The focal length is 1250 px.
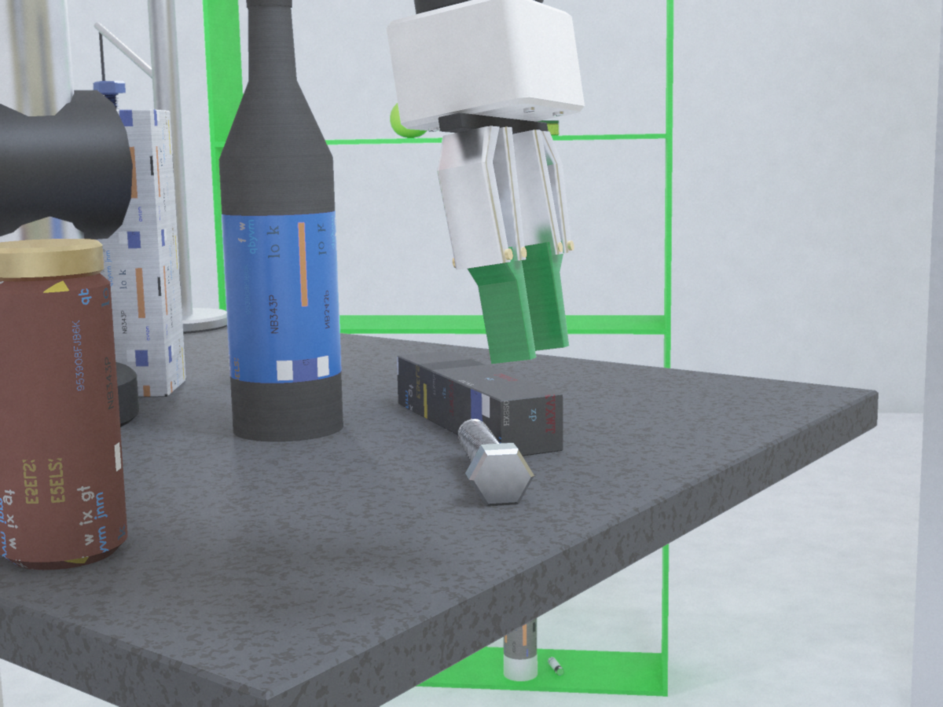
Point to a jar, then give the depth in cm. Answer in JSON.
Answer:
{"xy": [58, 407], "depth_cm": 57.2}

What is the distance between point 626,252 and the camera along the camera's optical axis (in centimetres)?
426.2

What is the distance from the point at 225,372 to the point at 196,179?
3.48 meters

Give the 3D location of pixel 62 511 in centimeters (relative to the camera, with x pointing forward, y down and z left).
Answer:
(58.0, 7.3, 19.0)

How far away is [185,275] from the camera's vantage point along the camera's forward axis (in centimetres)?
133.2

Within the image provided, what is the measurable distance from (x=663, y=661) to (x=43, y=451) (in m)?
1.71

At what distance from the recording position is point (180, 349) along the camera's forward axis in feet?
3.38

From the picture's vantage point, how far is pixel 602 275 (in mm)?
4286

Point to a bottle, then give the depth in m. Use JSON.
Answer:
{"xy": [280, 248], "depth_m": 0.808}

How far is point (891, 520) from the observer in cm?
307.7

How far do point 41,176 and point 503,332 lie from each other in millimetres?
441

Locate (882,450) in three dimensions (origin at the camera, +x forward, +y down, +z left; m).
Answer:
(3.746, 0.292, -1.234)

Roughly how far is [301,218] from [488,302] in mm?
320

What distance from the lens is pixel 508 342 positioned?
52.0cm

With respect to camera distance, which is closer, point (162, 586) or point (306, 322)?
point (162, 586)

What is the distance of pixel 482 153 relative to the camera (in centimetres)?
49.4

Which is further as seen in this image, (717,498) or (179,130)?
(179,130)

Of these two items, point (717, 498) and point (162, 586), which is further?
point (717, 498)

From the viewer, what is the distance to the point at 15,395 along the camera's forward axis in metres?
0.57
